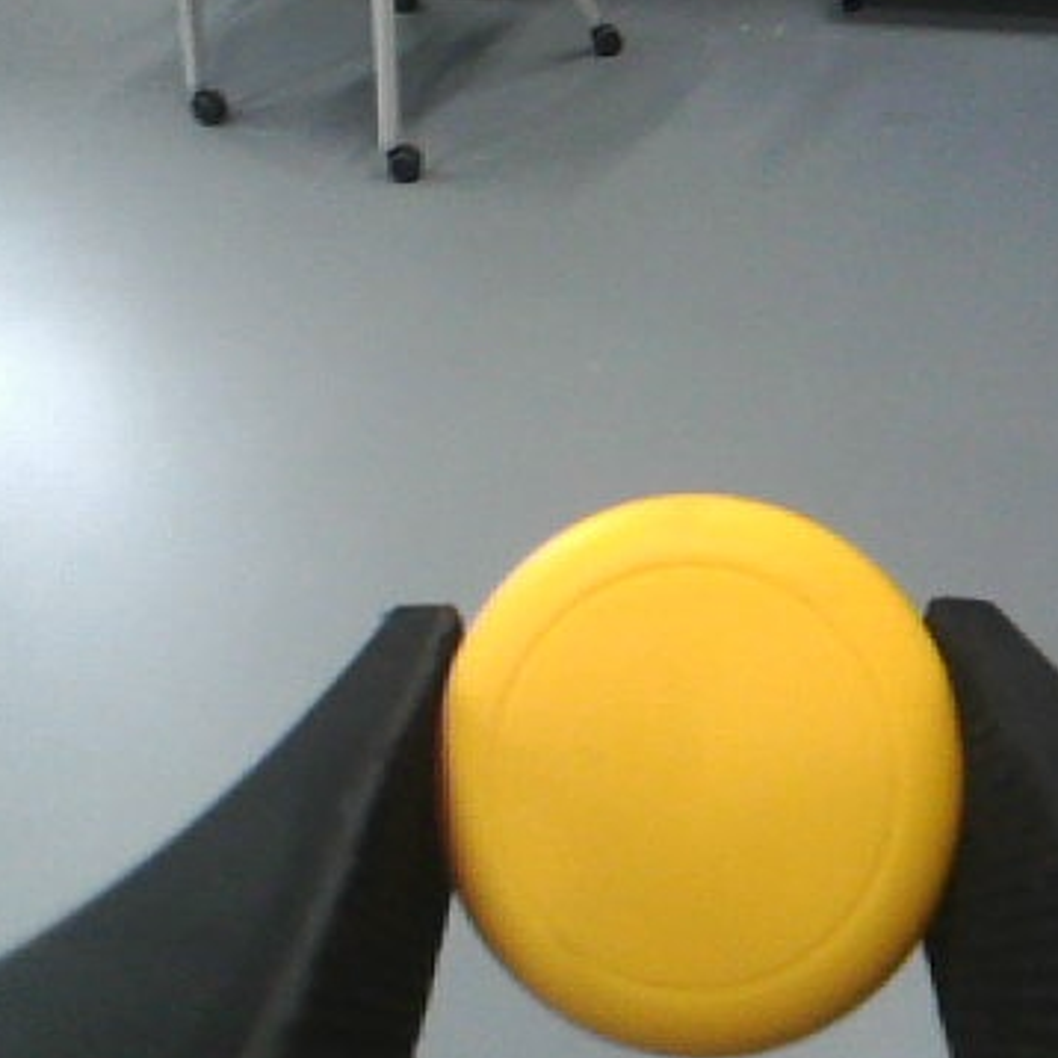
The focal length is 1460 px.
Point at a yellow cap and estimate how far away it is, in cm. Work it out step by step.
Location: (701, 734)
Edges: (447, 774), (958, 774)
Apparent size = 958 − 447 = 511 px
True size ≈ 3.5 cm
Depth = focal length × true size ÷ apparent size = 1460 × 3.5 ÷ 511 = 10.0 cm
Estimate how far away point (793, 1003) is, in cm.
9.6
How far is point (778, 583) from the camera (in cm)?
10.2
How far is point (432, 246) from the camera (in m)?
2.107
